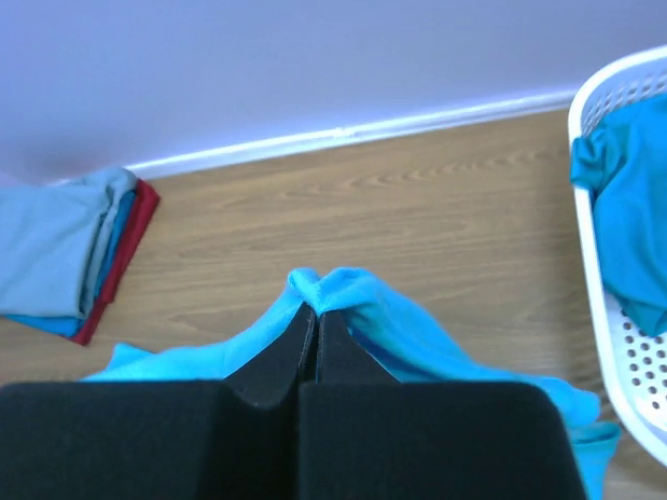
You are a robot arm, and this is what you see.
- In this picture, how far from the camera is the spot at pixel (224,36)? Tell me briefly.
- The camera sees the spot at pixel (224,36) at a depth of 458 millimeters.
- The spot at pixel (59,337) is how far from the camera? Tell me briefly.
- Looking through the camera, the spot at pixel (59,337) is about 614 millimeters away.
- From where this photo was taken, how far away is the spot at pixel (238,70)? Tell me briefly.
- The spot at pixel (238,70) has a depth from the camera of 503 millimeters.
